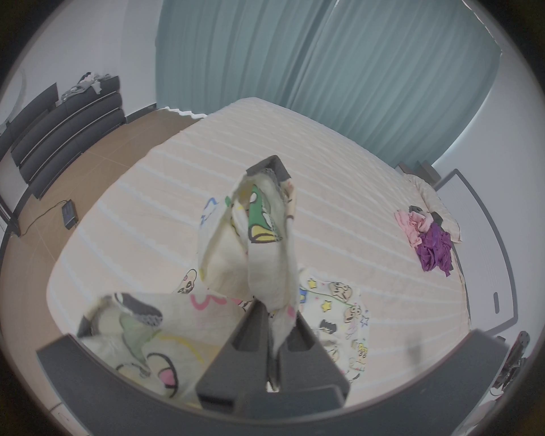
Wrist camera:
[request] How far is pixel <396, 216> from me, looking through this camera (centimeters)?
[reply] Approx. 55.3 cm.
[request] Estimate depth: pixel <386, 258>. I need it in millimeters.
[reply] Approx. 389 mm.
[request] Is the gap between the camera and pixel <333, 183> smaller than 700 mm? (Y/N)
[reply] Y.
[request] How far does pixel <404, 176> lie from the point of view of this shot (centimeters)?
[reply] Approx. 106.1 cm.
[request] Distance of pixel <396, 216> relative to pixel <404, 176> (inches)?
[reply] Approx. 36.2 in.
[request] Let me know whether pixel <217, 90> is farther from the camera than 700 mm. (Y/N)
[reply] Y.
